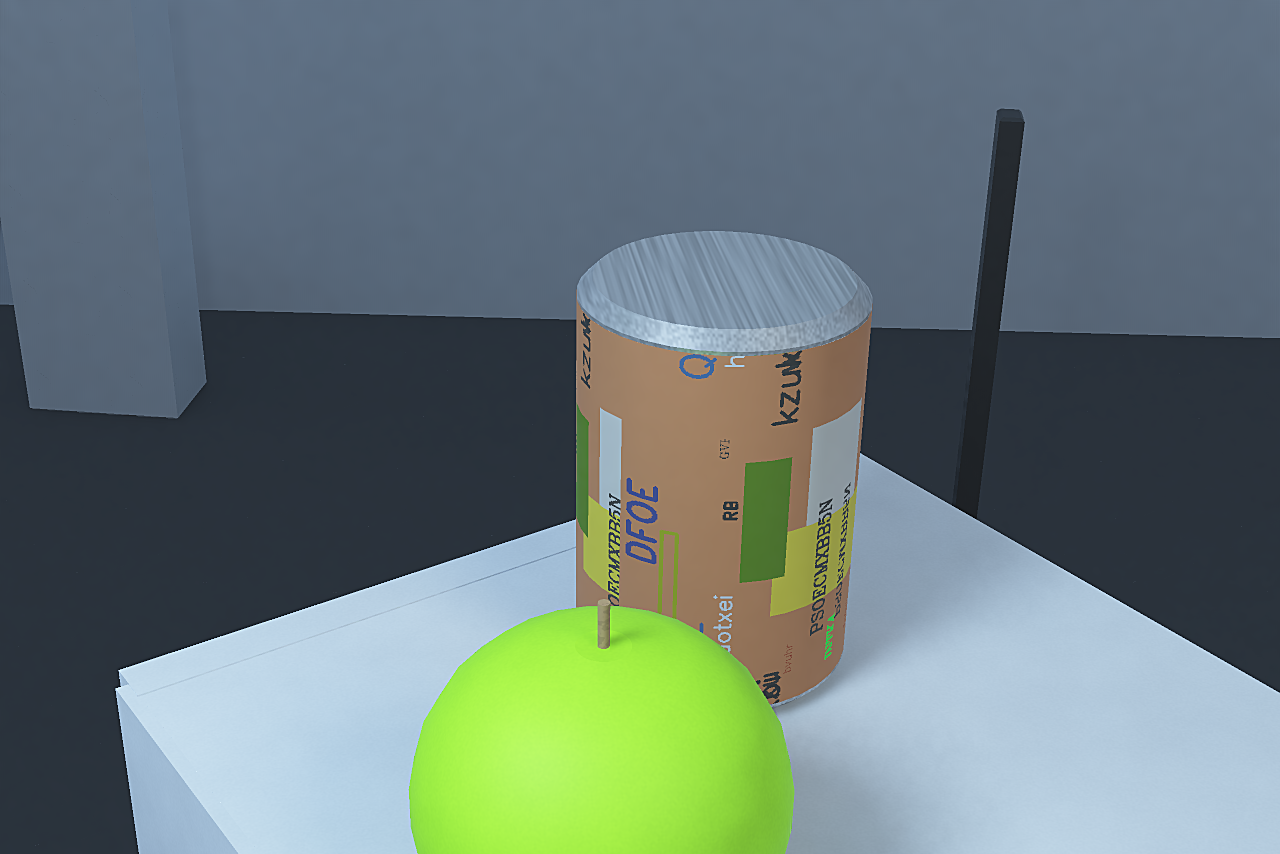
Is it more than 0.78m from the camera to the spot at (189, 770)? No
Can you tell how far the spot at (1032, 110) is from the camera? Use a full sentence. The distance between the camera and the spot at (1032, 110) comes out to 3.55m.
What's the camera's distance to the can seen at (723, 443)? Use a full sentence. The can seen at (723, 443) lies at roughly 0.41m from the camera.
What's the z-distance of the spot at (25, 218) from the camera? Tell me briefly. The spot at (25, 218) appears at a camera distance of 3.16m.
